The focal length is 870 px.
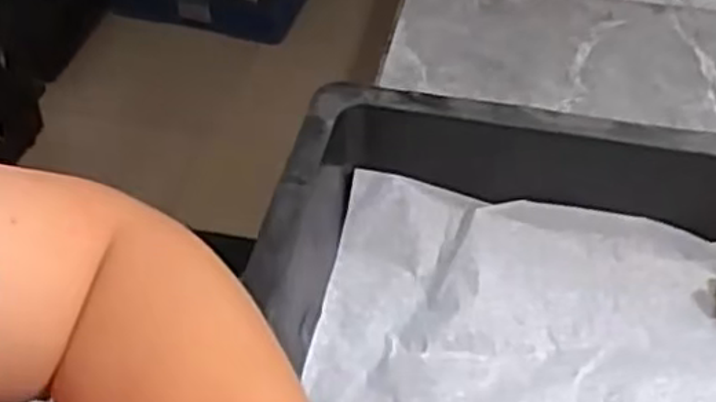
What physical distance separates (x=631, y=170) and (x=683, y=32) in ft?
0.823

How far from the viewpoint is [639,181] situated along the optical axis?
0.441 m

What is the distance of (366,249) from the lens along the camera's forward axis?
487mm

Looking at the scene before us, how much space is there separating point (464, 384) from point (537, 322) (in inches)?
2.20

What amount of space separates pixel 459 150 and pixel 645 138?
0.310 feet

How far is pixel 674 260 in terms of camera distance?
0.466 metres

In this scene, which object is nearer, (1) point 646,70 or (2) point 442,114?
(2) point 442,114

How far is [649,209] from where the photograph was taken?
1.483 ft

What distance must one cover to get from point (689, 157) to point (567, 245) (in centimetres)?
8.2

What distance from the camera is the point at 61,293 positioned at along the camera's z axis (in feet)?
0.968

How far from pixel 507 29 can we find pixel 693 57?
13.5cm

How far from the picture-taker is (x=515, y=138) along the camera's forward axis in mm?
443

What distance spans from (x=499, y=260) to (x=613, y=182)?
0.241ft

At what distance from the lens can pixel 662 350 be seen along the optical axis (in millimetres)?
438

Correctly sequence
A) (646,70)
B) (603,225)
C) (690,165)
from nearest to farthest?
1. (690,165)
2. (603,225)
3. (646,70)

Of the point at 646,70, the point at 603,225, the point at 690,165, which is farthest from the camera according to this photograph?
the point at 646,70

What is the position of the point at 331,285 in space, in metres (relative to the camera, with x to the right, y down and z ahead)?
(-0.015, 0.046, 0.475)

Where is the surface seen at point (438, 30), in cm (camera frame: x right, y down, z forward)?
(6.1, -12.9, 66.2)

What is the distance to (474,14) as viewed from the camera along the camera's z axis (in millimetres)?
661

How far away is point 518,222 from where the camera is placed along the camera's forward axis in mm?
477

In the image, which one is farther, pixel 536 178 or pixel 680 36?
pixel 680 36

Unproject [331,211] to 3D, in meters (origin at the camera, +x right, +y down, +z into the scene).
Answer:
(-0.015, 0.006, 0.486)

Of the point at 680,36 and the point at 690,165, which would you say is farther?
the point at 680,36
